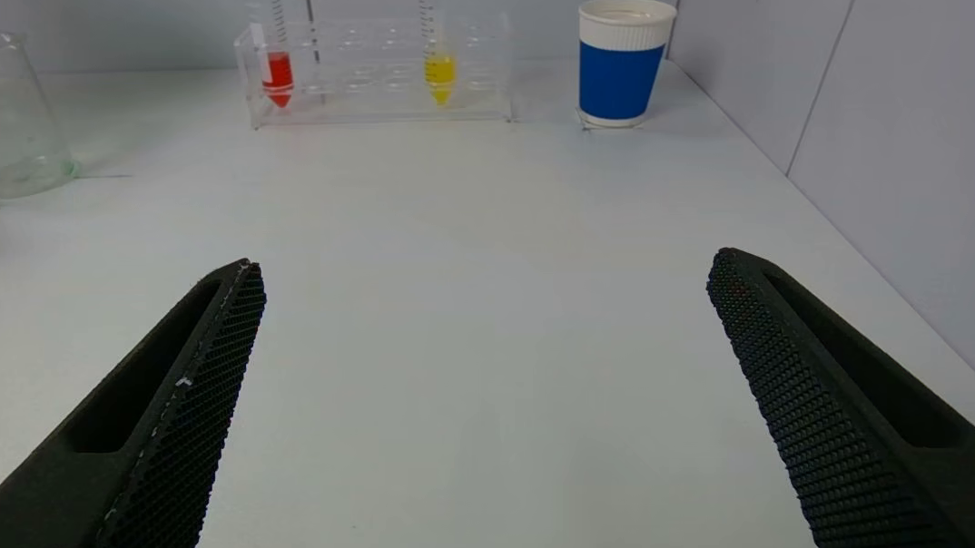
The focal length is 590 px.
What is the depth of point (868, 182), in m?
0.352
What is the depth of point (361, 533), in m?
0.224
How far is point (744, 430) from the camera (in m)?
0.257
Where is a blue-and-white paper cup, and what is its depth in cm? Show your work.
Pixel: (624, 24)
Edges: (580, 63), (659, 63)
Size in pixels = 659 - 580 = 79 px
Actual size ≈ 6.2 cm
Distance from the camera = focal length * actual size / size in pixels = 590 * 6.2 / 79 = 46.3 cm
